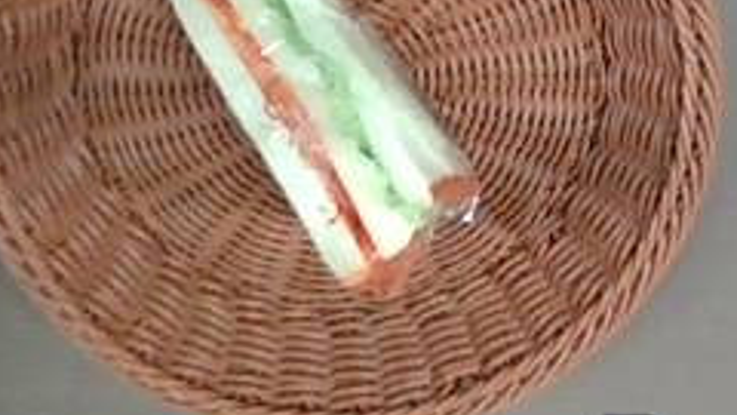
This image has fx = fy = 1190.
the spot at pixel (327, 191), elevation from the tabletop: 11.6 centimeters
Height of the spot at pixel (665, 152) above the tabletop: 4.7 centimeters
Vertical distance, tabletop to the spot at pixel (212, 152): 1.6 centimeters
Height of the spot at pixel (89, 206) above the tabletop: 2.6 centimeters
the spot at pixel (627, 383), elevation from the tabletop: 0.0 centimeters
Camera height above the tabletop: 48.4 centimeters
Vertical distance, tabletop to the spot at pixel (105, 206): 2.0 centimeters
